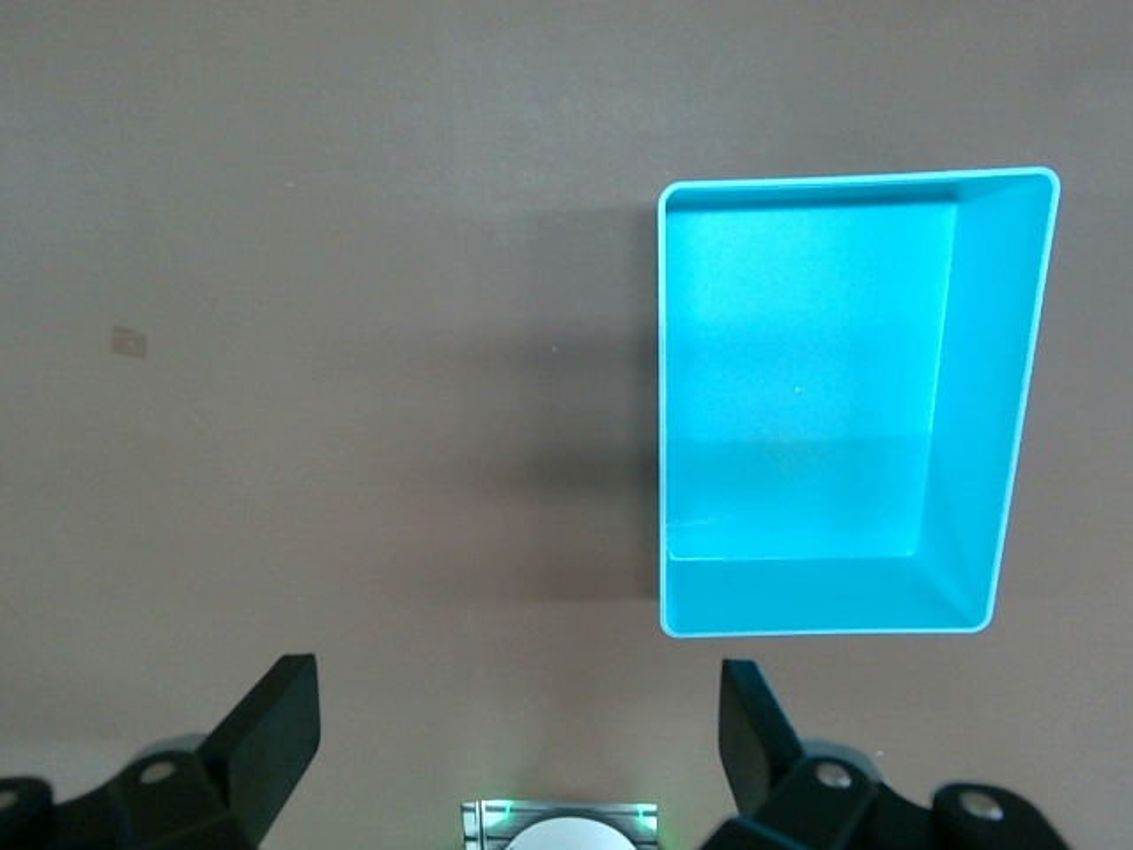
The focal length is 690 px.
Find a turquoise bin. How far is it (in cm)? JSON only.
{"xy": [847, 319], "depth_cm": 53.4}
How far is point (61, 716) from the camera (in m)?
0.678
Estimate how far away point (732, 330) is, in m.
0.541
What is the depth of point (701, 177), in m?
0.511
